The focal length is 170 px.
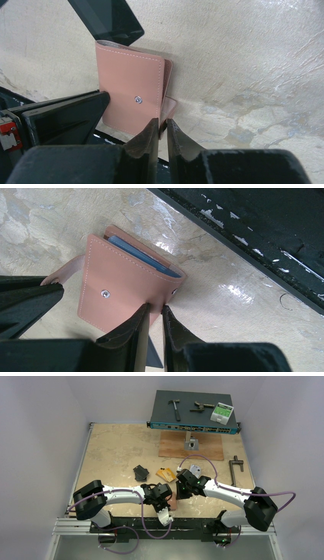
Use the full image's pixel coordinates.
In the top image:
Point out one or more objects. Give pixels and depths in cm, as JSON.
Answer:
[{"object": "card holder", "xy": [130, 88], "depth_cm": 16.9}]

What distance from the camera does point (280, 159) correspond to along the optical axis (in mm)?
33

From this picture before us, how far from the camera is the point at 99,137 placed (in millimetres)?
248

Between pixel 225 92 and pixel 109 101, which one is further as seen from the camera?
pixel 109 101

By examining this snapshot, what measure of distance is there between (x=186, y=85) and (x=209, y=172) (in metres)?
0.138

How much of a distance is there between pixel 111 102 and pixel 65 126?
5.5cm

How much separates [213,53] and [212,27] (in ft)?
0.069

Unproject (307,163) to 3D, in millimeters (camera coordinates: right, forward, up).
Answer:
(143, 164, -69)

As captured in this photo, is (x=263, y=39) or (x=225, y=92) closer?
(x=263, y=39)

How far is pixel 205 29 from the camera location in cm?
13.6

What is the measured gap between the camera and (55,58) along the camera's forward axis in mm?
205

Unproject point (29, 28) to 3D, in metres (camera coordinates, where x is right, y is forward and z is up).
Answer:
(-0.161, 0.195, 0.078)

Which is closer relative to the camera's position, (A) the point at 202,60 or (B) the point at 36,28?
(A) the point at 202,60

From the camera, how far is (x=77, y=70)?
0.203 meters

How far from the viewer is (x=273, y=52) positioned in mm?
129

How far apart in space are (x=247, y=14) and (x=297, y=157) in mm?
147

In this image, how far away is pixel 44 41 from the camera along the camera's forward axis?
19.8 centimetres

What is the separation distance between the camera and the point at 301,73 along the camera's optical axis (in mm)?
130
